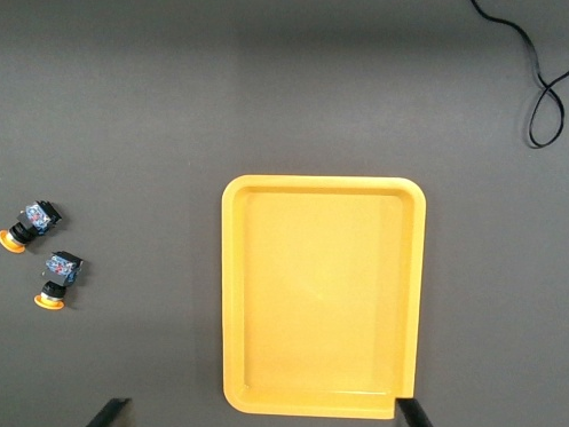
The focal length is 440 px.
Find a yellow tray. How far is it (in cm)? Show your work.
Pixel: (323, 298)
Opposite edges: (318, 415), (324, 176)
Apparent size = sqrt((324 - 318)**2 + (415 - 176)**2) = 239 px
True size ~ 33.4 cm
Depth = focal length * true size / apparent size = 440 * 33.4 / 239 = 61.5 cm
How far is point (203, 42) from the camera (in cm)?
58.8
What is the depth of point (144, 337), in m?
0.66
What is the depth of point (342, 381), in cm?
64.4
